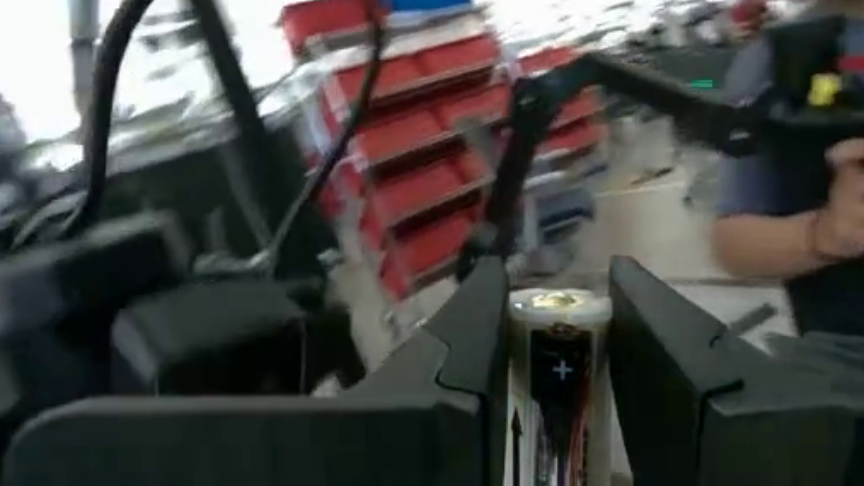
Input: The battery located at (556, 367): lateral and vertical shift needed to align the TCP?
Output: left: 0.2 cm and down: 0.6 cm
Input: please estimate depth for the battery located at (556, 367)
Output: 9.3 cm
